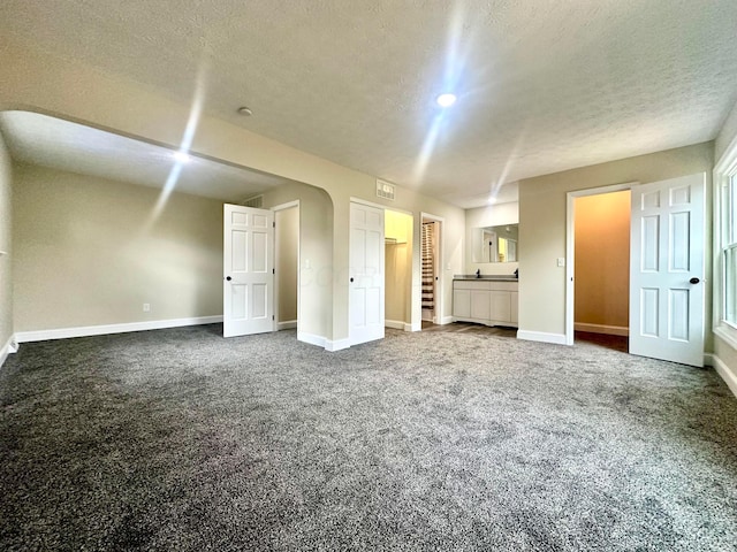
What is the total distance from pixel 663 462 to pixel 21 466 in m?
3.28

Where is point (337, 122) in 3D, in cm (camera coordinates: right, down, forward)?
(-28, -141, 291)

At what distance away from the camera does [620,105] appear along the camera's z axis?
2.57 m

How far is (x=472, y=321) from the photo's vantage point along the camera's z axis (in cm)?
607

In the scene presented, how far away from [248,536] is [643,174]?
4962 millimetres

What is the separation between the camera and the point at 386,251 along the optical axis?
5.87 metres

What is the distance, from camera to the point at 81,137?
11.2ft

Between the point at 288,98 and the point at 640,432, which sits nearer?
the point at 640,432

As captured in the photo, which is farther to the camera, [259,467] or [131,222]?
[131,222]

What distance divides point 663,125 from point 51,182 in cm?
742

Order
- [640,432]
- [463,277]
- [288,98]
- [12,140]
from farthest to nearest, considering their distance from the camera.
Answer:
[463,277]
[12,140]
[288,98]
[640,432]

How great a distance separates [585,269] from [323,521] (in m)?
5.81

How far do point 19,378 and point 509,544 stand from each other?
159 inches

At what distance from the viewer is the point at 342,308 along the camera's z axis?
4.18 metres

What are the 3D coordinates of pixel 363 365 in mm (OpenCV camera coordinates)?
(-55, 954, 3379)

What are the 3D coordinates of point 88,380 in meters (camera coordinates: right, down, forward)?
(-2.54, 0.94, 2.86)

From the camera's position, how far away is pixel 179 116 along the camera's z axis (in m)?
2.56

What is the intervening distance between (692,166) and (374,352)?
4.07 metres

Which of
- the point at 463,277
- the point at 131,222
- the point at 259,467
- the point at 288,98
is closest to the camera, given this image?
the point at 259,467

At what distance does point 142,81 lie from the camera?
2.28 meters

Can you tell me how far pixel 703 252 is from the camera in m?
3.26

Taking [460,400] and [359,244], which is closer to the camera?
[460,400]

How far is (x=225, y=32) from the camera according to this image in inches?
72.2
